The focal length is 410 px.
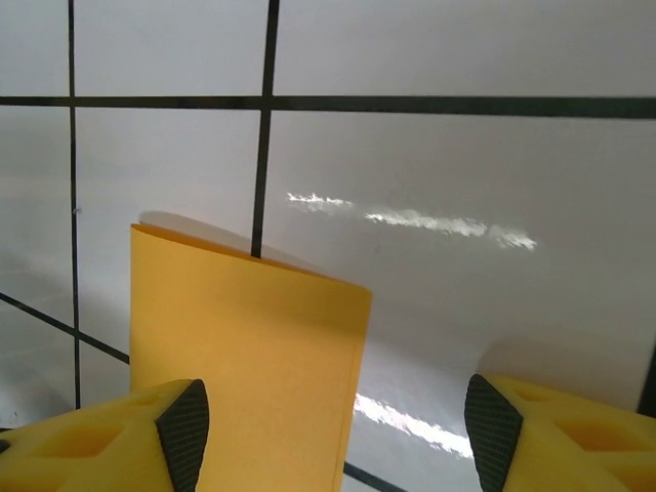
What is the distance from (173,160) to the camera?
0.136 metres

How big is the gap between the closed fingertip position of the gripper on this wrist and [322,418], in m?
0.029

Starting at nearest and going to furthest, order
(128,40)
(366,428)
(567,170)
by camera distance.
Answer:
1. (567,170)
2. (366,428)
3. (128,40)

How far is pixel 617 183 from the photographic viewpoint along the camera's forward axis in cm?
7.7

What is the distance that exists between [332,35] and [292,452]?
12.0 centimetres

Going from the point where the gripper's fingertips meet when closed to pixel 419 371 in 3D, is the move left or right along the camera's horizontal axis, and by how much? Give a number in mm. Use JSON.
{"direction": "right", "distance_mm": 21}

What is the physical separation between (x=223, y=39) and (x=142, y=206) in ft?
0.214

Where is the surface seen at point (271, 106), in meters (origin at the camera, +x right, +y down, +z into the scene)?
(-0.016, -0.041, 0.114)

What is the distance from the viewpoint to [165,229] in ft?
0.467

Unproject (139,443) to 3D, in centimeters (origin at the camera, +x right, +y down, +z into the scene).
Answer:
(-3.0, 3.1, 6.5)

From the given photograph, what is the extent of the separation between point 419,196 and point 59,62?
0.525 feet

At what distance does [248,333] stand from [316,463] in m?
0.044

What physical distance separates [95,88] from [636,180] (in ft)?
0.566

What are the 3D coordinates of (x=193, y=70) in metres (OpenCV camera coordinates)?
(-0.042, -0.057, 0.127)

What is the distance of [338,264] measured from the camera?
10.9cm

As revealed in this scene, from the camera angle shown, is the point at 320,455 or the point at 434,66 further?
the point at 320,455

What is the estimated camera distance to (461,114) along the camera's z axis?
0.292 ft

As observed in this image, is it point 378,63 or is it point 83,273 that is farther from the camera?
point 83,273

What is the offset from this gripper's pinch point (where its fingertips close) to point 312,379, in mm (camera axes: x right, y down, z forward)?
(-7, 3, 25)

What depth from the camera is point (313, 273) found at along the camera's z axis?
0.114 m

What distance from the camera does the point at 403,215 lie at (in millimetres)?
99

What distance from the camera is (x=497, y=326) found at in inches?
3.56

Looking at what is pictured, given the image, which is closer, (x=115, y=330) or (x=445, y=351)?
(x=445, y=351)

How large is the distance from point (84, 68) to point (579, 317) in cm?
18.3

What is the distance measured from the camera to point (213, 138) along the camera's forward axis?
0.414 feet

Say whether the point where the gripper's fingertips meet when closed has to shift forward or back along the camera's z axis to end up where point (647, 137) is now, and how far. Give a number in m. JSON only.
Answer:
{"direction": "back", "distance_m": 0.020}

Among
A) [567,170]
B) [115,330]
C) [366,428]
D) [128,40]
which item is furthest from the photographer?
[115,330]
